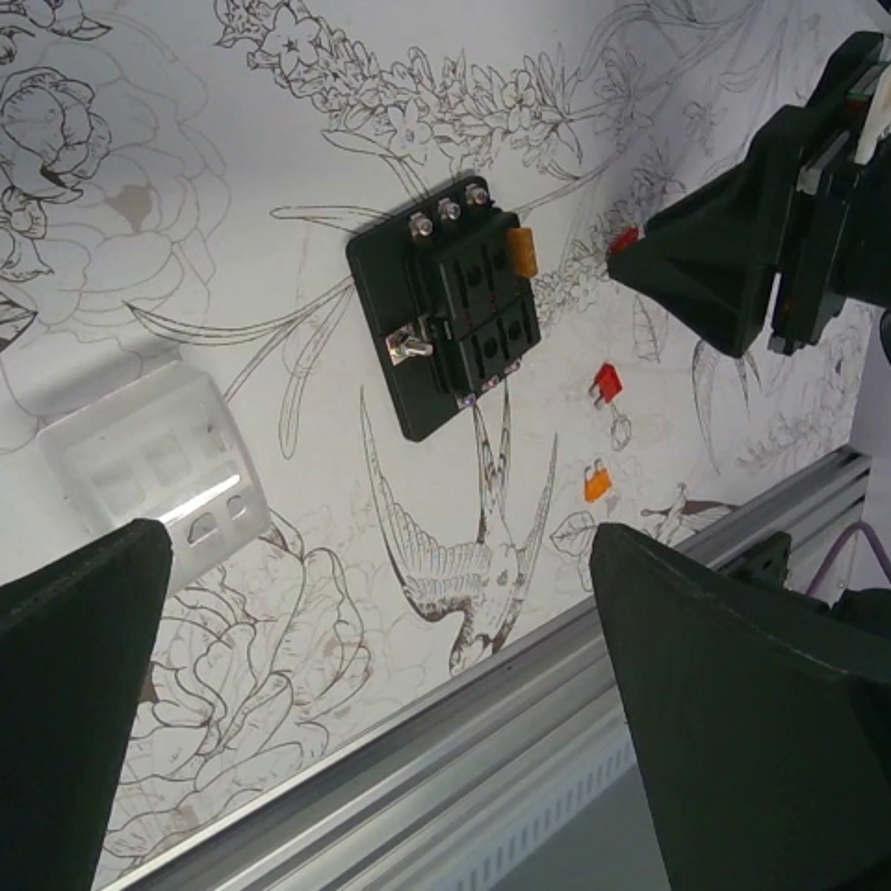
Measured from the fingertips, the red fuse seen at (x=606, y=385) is 10.3 in away.
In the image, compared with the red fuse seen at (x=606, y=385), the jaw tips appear lower.
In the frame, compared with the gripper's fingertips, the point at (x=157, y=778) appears lower.
